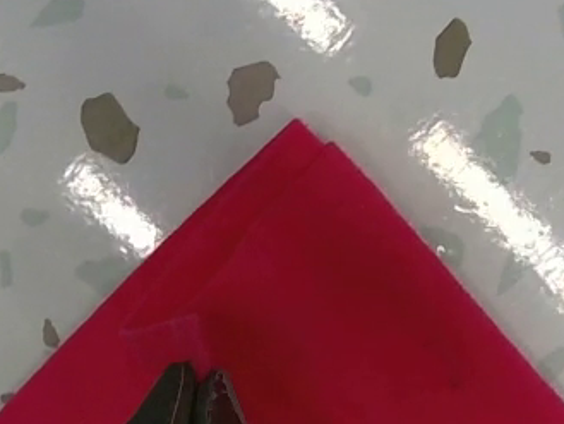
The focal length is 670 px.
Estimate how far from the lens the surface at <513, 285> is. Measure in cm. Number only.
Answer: 17.7
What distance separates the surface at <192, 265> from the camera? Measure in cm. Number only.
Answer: 18.0
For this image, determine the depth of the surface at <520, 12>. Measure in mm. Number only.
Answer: 168
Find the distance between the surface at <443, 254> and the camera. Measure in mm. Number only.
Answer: 177
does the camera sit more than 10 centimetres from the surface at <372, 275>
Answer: Yep
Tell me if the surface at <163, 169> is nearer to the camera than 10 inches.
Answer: Yep
